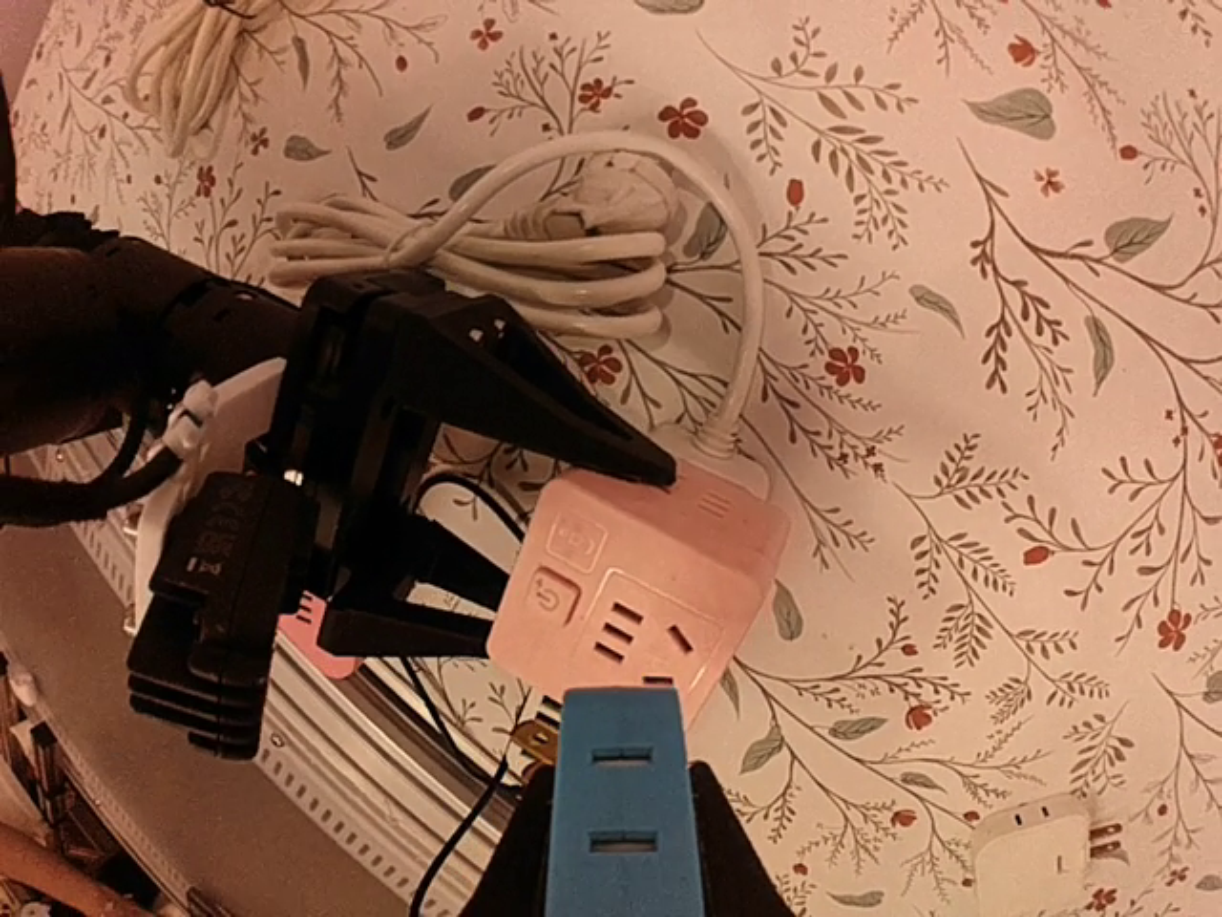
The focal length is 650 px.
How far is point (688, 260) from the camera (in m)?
0.22
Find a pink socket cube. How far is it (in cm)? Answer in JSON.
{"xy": [638, 583], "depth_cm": 15.9}
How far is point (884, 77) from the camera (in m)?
0.19
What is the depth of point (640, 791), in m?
0.07
